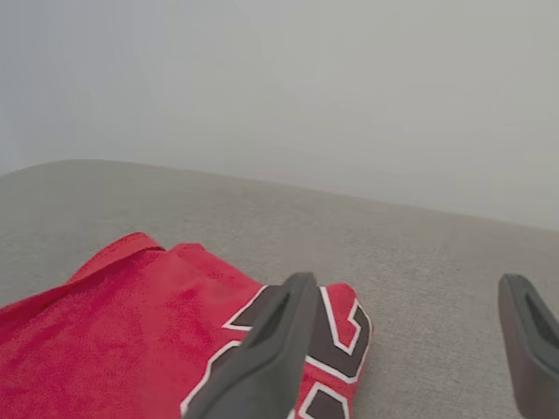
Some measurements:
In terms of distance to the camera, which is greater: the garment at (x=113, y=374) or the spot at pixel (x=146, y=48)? It's the spot at pixel (x=146, y=48).
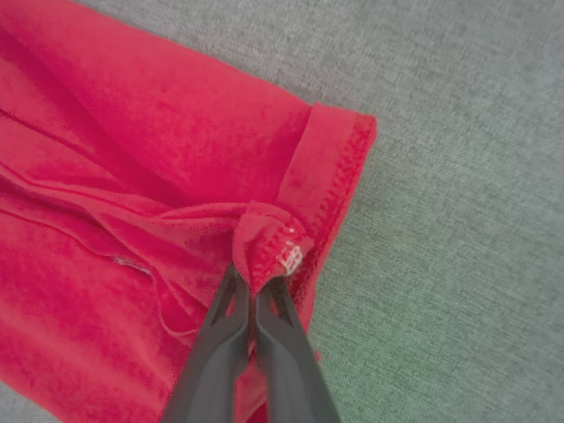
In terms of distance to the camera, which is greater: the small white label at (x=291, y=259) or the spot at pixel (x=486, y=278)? It's the spot at pixel (x=486, y=278).
